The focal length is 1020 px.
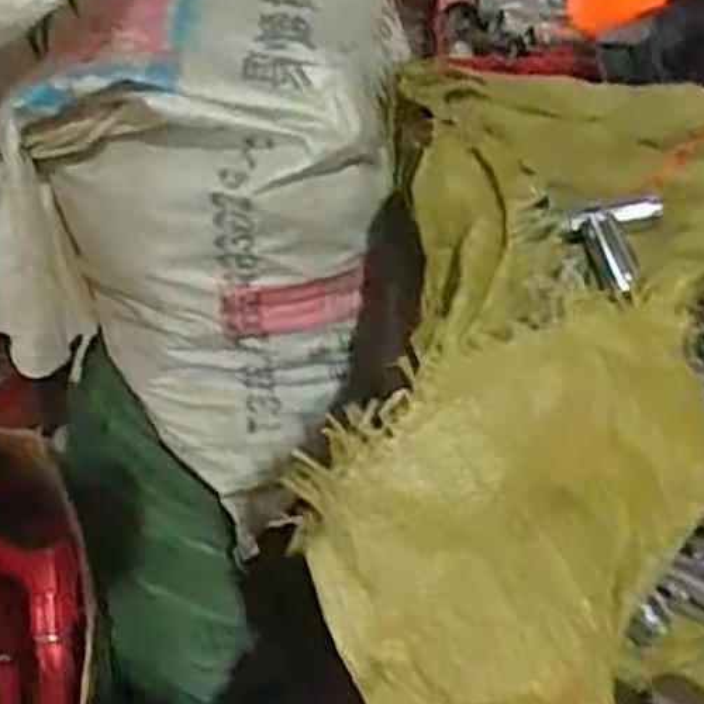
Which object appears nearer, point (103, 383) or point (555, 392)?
point (555, 392)

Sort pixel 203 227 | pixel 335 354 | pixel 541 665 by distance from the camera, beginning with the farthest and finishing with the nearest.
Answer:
pixel 335 354 → pixel 203 227 → pixel 541 665

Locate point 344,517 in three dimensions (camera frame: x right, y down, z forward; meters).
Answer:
(-0.004, 0.073, 0.453)

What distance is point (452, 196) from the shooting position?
593 millimetres

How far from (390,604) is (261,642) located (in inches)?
21.41

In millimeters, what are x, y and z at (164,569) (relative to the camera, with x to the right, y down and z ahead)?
(-175, 202, 940)

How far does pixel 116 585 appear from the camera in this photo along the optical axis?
0.95 meters

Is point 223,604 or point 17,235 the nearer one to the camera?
point 17,235

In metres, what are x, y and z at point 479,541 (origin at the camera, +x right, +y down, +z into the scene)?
(0.051, 0.077, 0.417)

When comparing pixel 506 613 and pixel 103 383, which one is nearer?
pixel 506 613

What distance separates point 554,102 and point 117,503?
51.8cm

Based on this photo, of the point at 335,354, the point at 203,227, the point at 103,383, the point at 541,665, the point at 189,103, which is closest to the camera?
the point at 541,665

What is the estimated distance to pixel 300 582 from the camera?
2.999ft

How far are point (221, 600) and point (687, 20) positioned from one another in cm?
62.4

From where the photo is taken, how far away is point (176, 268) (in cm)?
67.7

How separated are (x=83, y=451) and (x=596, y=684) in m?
0.61

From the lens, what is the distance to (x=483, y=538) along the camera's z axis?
416 mm

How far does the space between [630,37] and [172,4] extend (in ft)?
1.12

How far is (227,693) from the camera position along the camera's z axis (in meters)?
0.94

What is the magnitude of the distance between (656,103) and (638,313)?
309 millimetres

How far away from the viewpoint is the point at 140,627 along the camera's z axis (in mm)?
954

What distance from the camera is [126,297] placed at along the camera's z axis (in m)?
0.74

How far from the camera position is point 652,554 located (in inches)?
18.10
